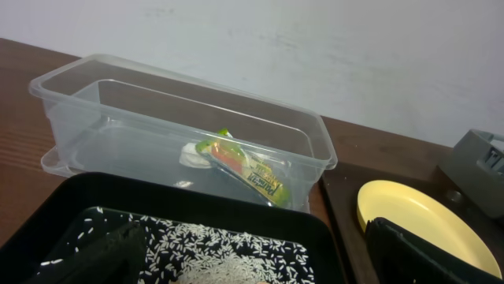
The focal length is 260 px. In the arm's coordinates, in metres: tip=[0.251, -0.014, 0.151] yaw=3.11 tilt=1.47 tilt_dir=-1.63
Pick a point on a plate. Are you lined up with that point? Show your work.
Plate: at (389, 200)
Where the gripper would land, going straight down: below the image
Error right in the image ≈ 0.269 m
Error up in the image ≈ 0.232 m
Image right, in the arm's axes = (cos(yaw), sin(yaw)) = (cos(3.11), sin(3.11)) = (-1.000, 0.032)
Image up, in the arm's axes = (-sin(yaw), cos(yaw)) = (-0.032, -1.000)
Move = error right × image right + error up × image up = 0.269 × (-1.000, 0.032) + 0.232 × (-0.032, -1.000) = (-0.276, -0.223) m
New position = tip + move = (0.251, -0.014) + (-0.276, -0.223) = (-0.025, -0.237) m
Length of the move = √((-0.276)² + (-0.223)²) = 0.355 m
Lined up (within 0.02 m)? 0.355 ≥ 0.02, so no
